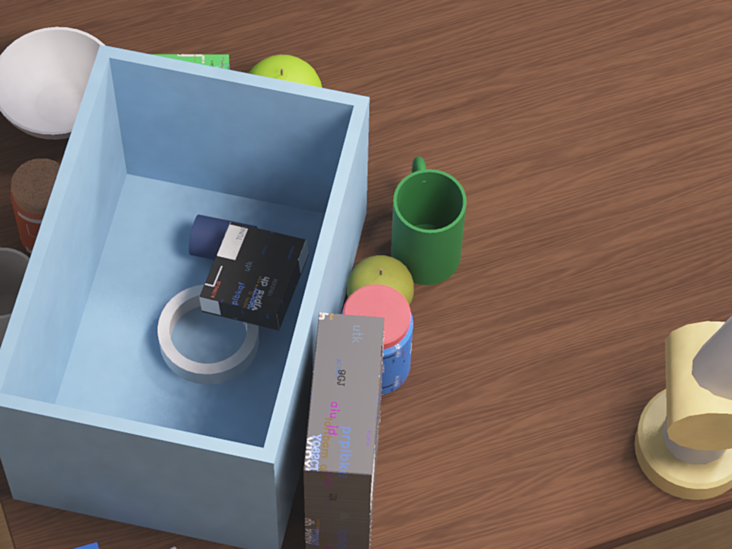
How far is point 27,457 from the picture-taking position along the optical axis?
2.133m

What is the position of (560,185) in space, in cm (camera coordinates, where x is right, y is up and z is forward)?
(19.9, 9.1, 240.4)

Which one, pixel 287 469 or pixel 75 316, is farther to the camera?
pixel 75 316

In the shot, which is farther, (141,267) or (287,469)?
(141,267)

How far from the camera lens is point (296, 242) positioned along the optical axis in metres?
2.280

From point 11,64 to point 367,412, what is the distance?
0.628m

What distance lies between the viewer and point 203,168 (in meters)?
2.357

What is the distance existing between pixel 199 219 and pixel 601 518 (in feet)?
1.617

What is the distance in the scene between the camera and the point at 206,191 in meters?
2.392

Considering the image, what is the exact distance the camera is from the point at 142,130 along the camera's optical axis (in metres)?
2.316

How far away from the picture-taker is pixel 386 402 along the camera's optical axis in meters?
2.288

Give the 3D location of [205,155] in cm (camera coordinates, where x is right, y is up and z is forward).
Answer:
(-15.9, 11.8, 233.1)

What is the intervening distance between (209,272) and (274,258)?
65mm

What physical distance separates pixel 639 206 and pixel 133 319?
0.526 metres

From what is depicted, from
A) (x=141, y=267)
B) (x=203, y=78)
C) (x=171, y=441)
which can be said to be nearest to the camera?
(x=171, y=441)

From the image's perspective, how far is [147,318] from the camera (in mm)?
2324

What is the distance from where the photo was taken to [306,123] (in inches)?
88.02

